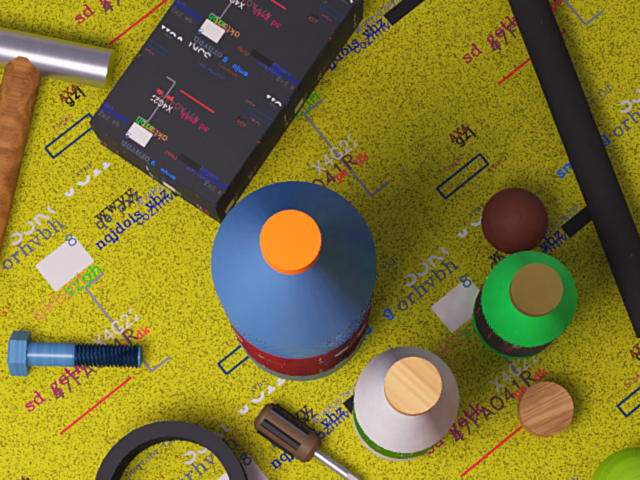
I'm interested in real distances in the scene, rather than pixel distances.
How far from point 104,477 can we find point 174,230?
6.76 inches

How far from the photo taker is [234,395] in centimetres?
129.8

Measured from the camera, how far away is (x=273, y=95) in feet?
4.12

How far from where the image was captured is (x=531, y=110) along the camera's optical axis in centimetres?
132.5

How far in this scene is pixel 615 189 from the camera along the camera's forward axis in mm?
1293

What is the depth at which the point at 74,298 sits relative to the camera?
1.31m

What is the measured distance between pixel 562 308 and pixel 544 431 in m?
0.11

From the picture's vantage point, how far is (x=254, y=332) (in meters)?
1.07

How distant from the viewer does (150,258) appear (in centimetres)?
131.2

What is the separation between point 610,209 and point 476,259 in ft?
0.30

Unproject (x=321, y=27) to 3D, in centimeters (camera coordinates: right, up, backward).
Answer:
(0.1, 13.2, -126.2)

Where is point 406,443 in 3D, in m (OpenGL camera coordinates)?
(0.049, -0.115, -1.145)

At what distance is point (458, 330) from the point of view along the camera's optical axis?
130.3cm

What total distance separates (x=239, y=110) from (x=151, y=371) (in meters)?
0.18
